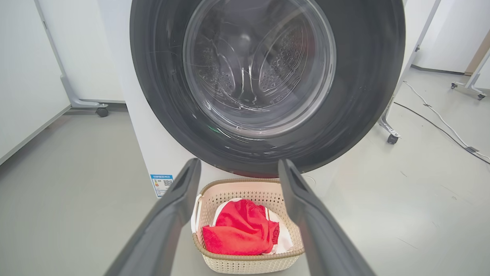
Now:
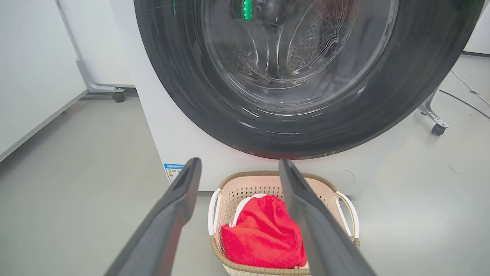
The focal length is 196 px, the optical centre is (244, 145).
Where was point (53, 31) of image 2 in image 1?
[40, 50]
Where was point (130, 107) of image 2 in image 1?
[114, 122]
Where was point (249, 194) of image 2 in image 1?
[227, 199]
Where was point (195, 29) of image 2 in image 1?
[180, 66]
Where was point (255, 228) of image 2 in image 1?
[231, 226]
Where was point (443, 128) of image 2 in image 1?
[396, 138]
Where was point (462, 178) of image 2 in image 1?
[410, 181]
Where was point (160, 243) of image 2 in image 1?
on the gripper
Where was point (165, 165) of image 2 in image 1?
[151, 175]
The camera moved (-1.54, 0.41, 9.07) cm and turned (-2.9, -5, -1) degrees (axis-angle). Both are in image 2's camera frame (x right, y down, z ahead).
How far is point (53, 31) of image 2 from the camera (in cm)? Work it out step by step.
Match in image 1: (40, 50)
Lens distortion: too large to triangulate
Depth by eye ≈ 80.5 cm
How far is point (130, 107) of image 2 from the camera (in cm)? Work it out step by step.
Match in image 1: (114, 122)
Lens distortion: small
Corrected for the turn = (114, 122) rotated by (2.9, 5, 1) degrees = (137, 111)
Parallax in x = 137 − 130 = 7 px, too small to triangulate
Depth by eye ≈ 103.8 cm
